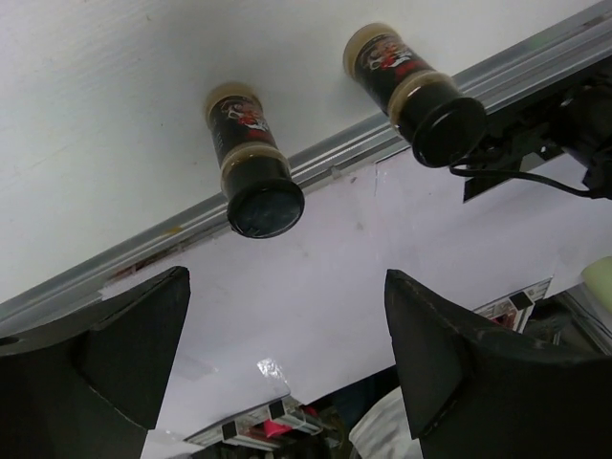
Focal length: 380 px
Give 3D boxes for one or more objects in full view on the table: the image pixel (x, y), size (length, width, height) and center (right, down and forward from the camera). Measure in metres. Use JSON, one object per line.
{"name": "black spice jar", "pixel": [264, 201], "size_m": [0.038, 0.033, 0.105], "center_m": [-0.036, -0.047, 0.222]}

